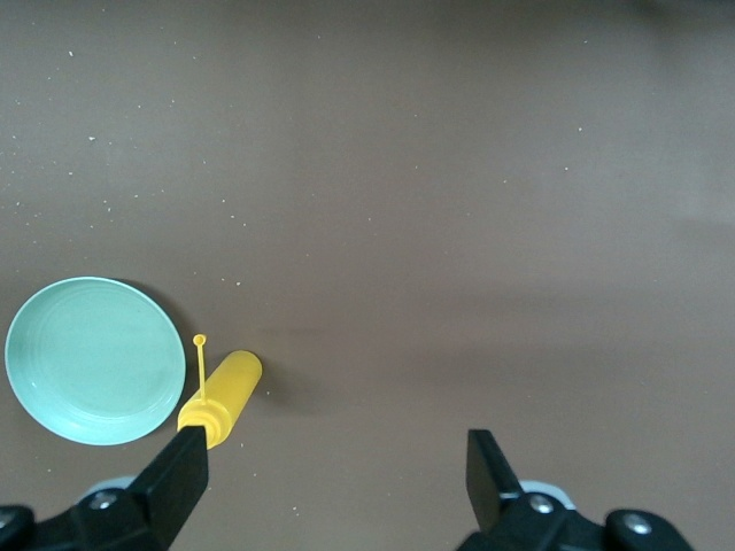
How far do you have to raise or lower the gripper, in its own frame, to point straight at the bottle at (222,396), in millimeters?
down 75 mm
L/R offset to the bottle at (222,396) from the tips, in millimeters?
left 121 mm
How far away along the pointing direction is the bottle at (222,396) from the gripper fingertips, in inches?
9.1 in
